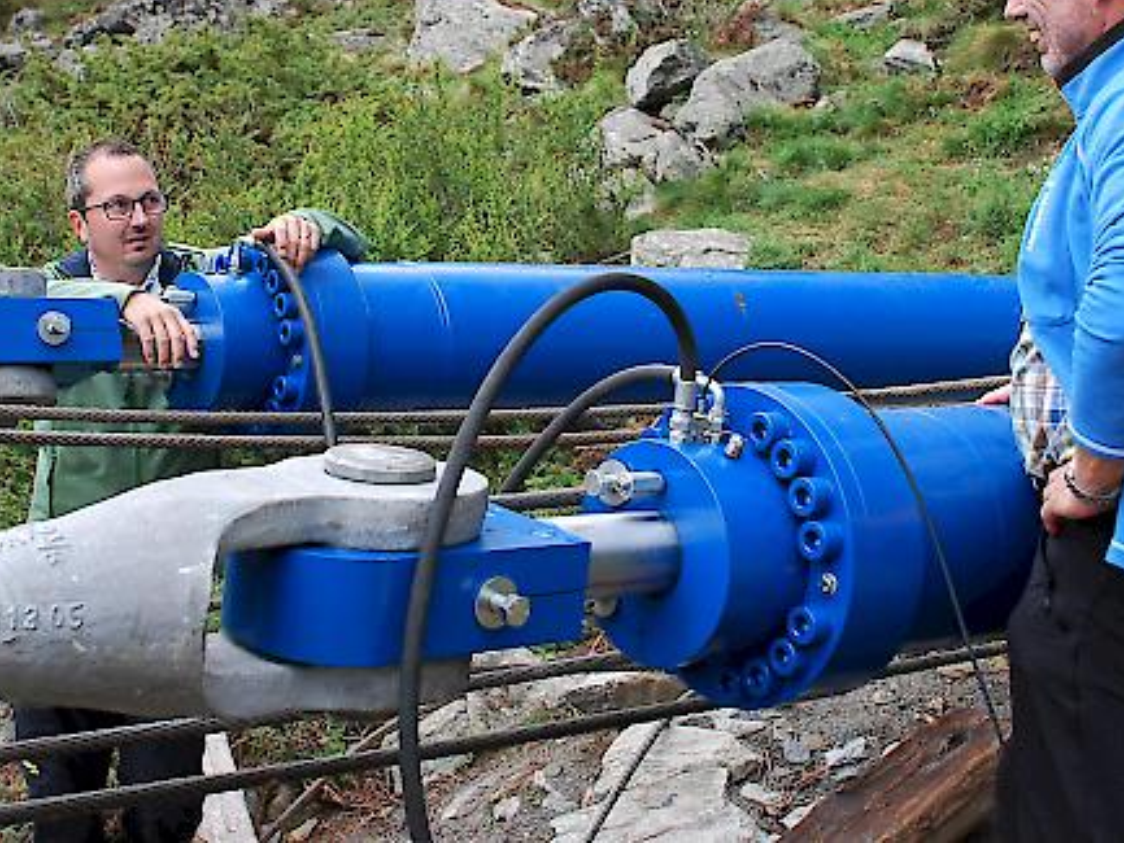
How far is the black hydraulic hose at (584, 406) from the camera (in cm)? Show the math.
Endpoints: (498, 491), (674, 368)
Physical size ≈ 23.4 cm
Apparent size = √((674 - 498)² + (491 - 368)²) = 215 px
Focal length ≈ 1540 px
Depth = focal length × physical size / apparent size = 1540 × 23.4 / 215 = 167.6 cm
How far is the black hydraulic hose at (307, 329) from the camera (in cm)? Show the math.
Endpoints: (268, 242), (336, 444)
Physical size ≈ 32.2 cm
Apparent size = √((336 - 268)² + (444 - 242)²) = 213 px
Depth = focal length × physical size / apparent size = 1540 × 32.2 / 213 = 232.8 cm
